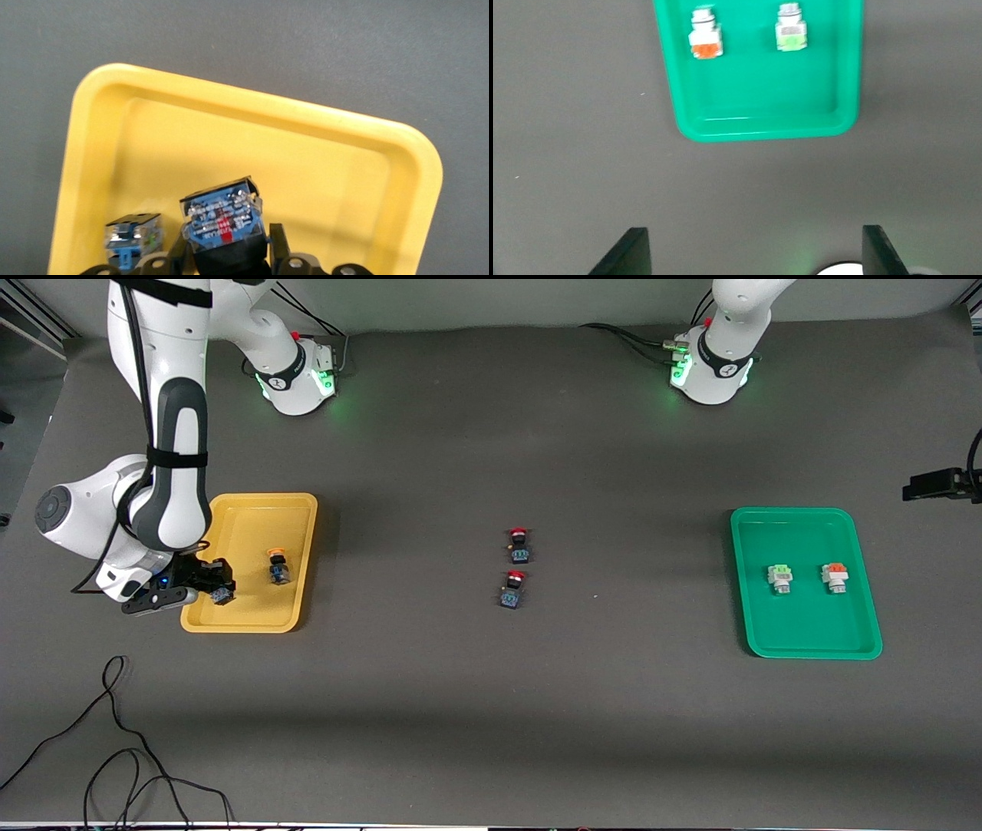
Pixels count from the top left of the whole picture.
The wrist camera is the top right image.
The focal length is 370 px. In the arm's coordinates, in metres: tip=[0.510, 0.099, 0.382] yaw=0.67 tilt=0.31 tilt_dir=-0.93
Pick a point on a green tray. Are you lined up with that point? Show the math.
Green tray: pixel (759, 130)
Spot straight below the gripper: (774, 50)
Error right in the image ≈ -0.025 m
Error up in the image ≈ -0.115 m
Image right, in the arm's axes = (cos(yaw), sin(yaw)) = (cos(0.67), sin(0.67)) = (0.784, 0.621)
Image up, in the arm's axes = (-sin(yaw), cos(yaw)) = (-0.621, 0.784)
Move = error right × image right + error up × image up = -0.025 × (0.784, 0.621) + (-0.115) × (-0.621, 0.784) = (0.052, -0.106) m
Target = tip + move = (0.510, 0.099) + (0.052, -0.106) = (0.562, -0.007) m
Length of the move = √(0.052² + (-0.106)²) = 0.118 m
Lined up (within 0.02 m)? 0.118 ≥ 0.02, so no
